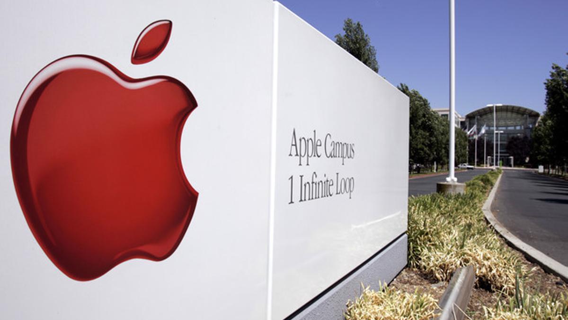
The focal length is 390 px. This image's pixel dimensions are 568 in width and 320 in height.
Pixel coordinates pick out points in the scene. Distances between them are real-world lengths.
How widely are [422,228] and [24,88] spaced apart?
564cm

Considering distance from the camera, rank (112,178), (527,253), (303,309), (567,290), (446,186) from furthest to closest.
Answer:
(446,186) > (527,253) > (567,290) > (303,309) > (112,178)

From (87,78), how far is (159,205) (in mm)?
565

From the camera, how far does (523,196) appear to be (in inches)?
731

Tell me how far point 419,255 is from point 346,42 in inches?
533

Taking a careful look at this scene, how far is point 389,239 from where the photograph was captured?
189 inches

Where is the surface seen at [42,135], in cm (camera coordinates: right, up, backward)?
(-74, 8, -119)

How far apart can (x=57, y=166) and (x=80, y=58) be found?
360mm

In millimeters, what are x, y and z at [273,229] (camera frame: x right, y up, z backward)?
(-60, -411, -2297)

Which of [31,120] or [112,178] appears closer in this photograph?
[31,120]

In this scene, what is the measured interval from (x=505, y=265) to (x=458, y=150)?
7125 centimetres

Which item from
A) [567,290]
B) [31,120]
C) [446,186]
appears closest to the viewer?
[31,120]

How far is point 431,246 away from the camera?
5410mm

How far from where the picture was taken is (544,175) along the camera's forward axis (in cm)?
5509

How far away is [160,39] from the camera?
154cm

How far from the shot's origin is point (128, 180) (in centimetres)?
147

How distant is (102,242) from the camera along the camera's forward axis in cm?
138

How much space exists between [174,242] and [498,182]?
33.6m

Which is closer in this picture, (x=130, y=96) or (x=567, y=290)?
(x=130, y=96)

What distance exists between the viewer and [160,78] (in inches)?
61.4

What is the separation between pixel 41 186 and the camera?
1.20 metres

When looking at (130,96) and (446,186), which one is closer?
(130,96)

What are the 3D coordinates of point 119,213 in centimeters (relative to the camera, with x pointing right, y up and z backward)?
(-61, -20, -143)
